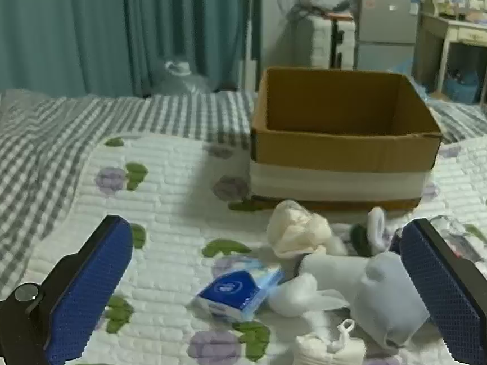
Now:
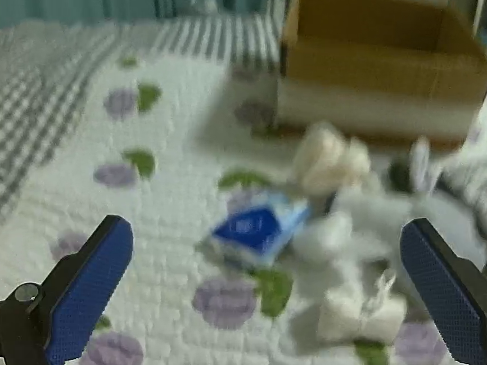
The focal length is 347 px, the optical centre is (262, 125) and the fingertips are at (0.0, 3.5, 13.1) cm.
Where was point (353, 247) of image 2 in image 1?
[319, 301]
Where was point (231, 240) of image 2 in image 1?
[217, 301]
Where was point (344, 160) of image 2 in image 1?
[309, 228]
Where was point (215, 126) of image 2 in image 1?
[197, 201]
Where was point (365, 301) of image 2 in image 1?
[330, 343]
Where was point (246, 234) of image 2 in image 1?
[229, 293]
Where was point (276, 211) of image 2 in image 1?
[254, 274]
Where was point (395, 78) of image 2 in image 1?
[352, 152]
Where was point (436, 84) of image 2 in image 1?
[390, 153]
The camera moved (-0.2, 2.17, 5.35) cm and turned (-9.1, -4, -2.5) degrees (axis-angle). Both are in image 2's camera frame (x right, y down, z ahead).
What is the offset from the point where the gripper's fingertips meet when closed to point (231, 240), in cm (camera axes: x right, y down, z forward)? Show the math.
Match in image 1: (217, 301)
Lens distortion: too large to triangulate
Estimated depth: about 24.2 cm
Right of the camera: about -2.3 cm
Down from the camera: about 8.4 cm
Offset = (right, down, depth) - fingertips = (-2.3, 8.4, 24.2) - (0.0, 3.5, 13.1) = (-2.3, 4.9, 11.1) cm
Between the fingers? no
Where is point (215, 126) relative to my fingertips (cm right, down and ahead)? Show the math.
Match in image 1: (197, 201)
Lens distortion: too large to triangulate
Estimated depth: about 37.5 cm
Right of the camera: about -5.2 cm
Down from the camera: about 0.2 cm
Offset = (right, down, depth) - fingertips = (-5.2, 0.2, 37.5) - (0.0, 3.5, 13.1) = (-5.2, -3.3, 24.4) cm
Between the fingers? no
